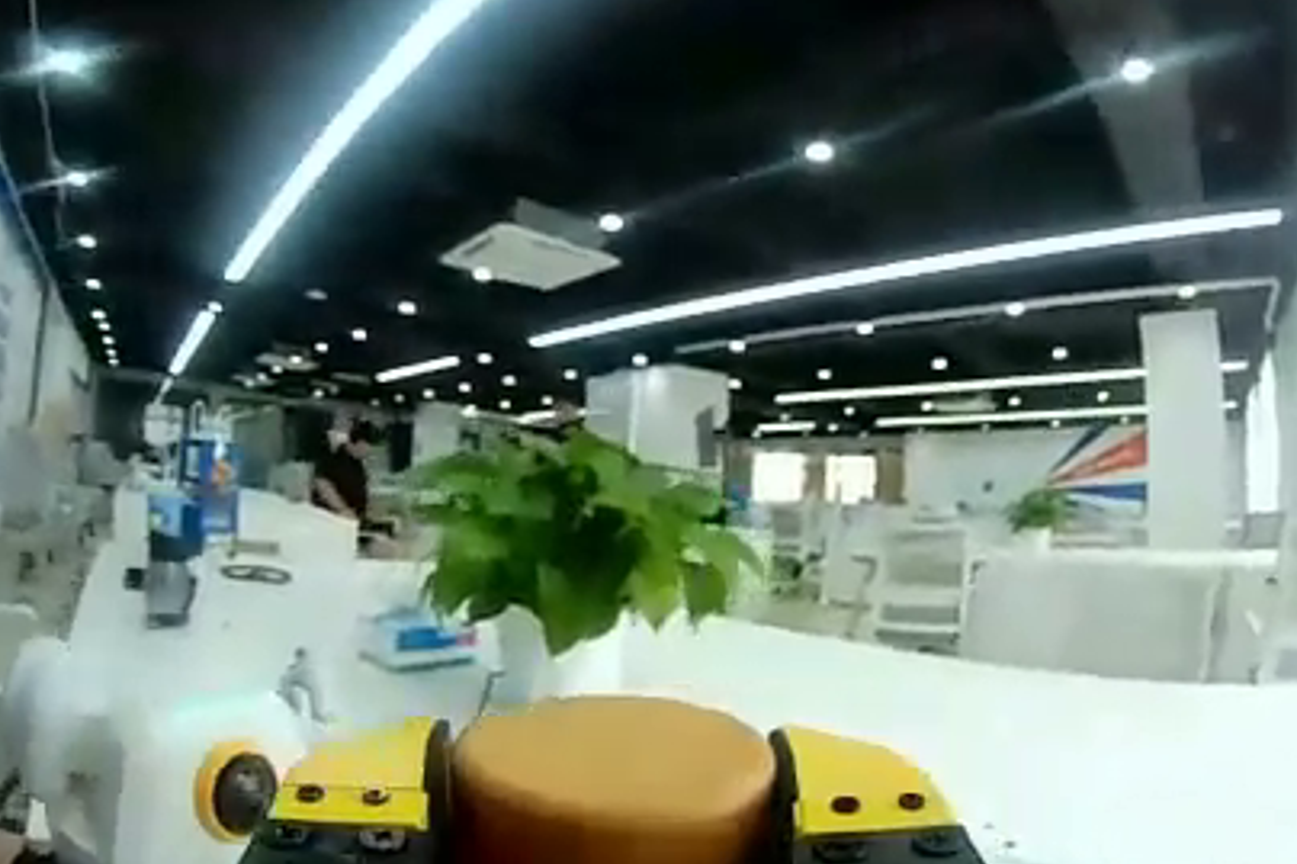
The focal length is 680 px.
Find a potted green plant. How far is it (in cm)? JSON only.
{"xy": [566, 534], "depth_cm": 63.5}
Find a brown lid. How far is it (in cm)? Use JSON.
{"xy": [608, 814], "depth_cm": 7.3}
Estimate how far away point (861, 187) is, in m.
3.428
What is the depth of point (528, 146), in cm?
339.9
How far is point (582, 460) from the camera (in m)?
0.664
